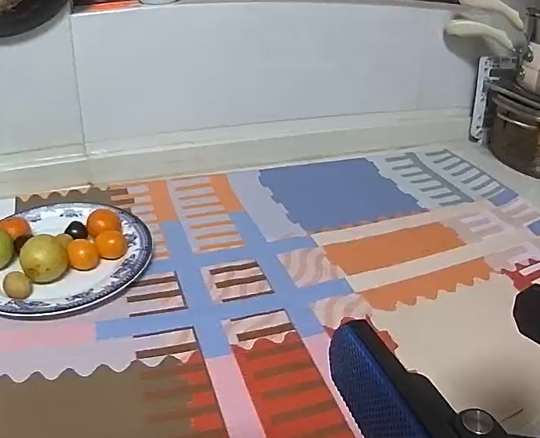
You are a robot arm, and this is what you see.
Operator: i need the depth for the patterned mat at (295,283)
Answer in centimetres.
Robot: 47.0 centimetres.
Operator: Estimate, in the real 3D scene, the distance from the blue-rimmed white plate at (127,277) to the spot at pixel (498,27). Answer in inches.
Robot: 30.0 inches.
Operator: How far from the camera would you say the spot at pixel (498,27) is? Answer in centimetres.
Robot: 74.2 centimetres.
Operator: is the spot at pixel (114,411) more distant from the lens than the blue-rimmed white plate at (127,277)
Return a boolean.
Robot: False
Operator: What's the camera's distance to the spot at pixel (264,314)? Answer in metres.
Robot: 0.425 metres.
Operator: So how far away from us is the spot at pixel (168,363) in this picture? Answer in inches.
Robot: 14.3 inches.
